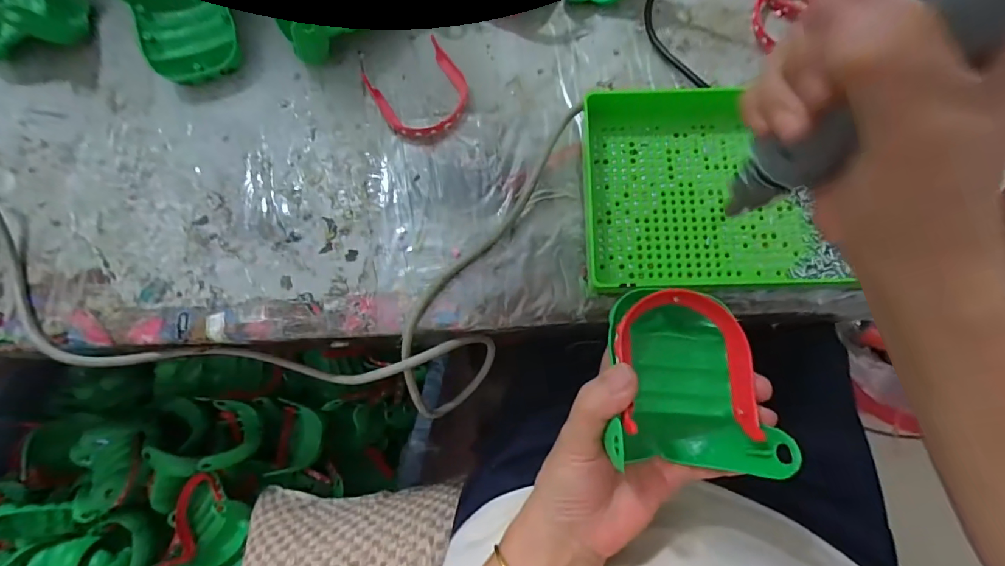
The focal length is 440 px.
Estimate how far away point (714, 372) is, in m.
0.228
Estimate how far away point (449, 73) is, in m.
0.364
